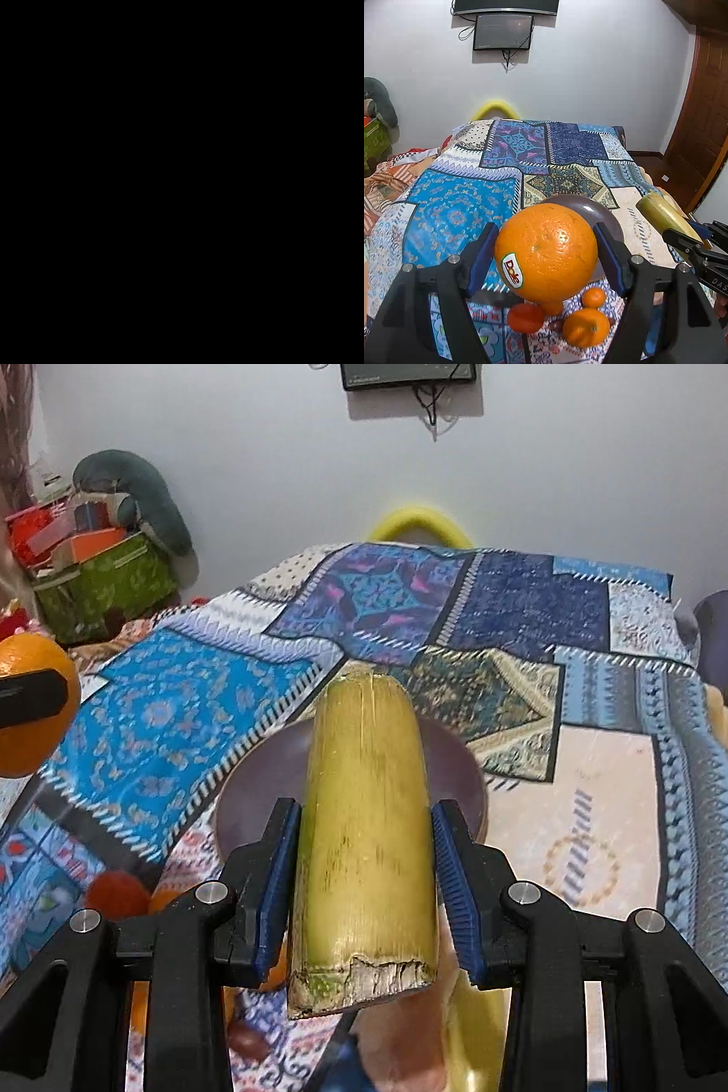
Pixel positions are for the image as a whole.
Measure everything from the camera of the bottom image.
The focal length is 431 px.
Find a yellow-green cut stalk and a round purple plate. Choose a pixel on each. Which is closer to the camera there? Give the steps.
Yellow-green cut stalk: pixel (365, 839), depth ≈ 9.2 cm
Round purple plate: pixel (462, 783), depth ≈ 29.1 cm
Compare the depths: 9.2 < 29.1
Answer: yellow-green cut stalk
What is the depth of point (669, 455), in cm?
86.5
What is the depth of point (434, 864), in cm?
9.9
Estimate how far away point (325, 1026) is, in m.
0.18
